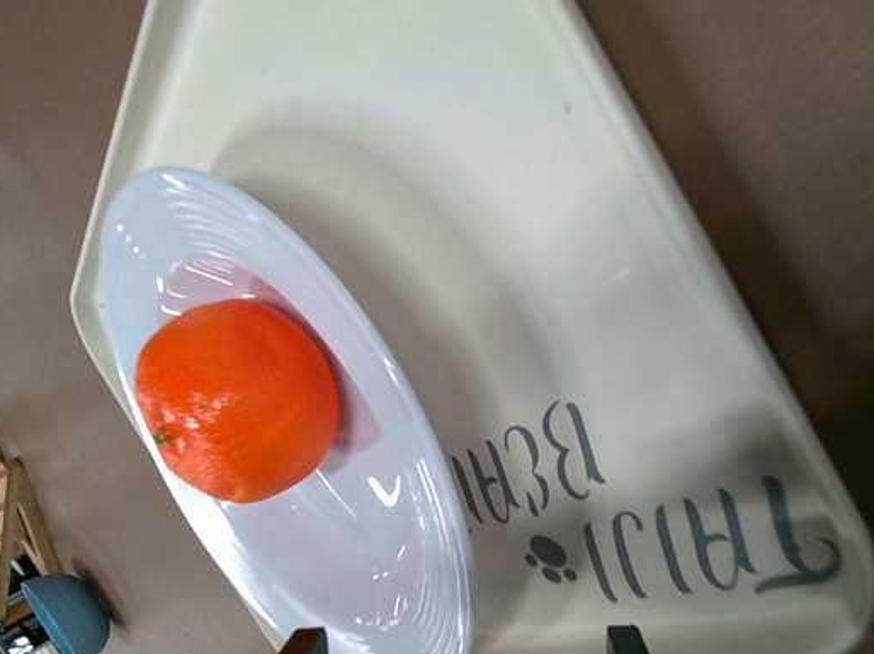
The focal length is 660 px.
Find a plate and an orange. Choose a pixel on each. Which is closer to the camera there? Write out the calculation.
Plate: at (357, 552), depth ≈ 29.7 cm
Orange: at (237, 386), depth ≈ 22.3 cm
Compare the depths: 22.3 < 29.7
Closer: orange
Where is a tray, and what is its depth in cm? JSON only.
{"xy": [456, 152], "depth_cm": 17.7}
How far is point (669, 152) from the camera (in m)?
0.144
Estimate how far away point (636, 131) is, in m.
0.140
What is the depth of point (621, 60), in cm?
14.2
